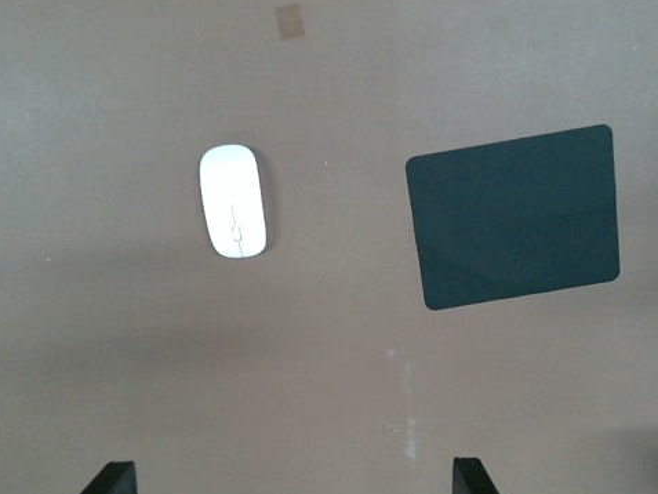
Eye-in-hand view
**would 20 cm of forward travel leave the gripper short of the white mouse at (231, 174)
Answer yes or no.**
Yes.

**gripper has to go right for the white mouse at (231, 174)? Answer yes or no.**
No.

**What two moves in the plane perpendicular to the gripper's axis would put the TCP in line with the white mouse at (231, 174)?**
8.9 cm left, 12.1 cm up.

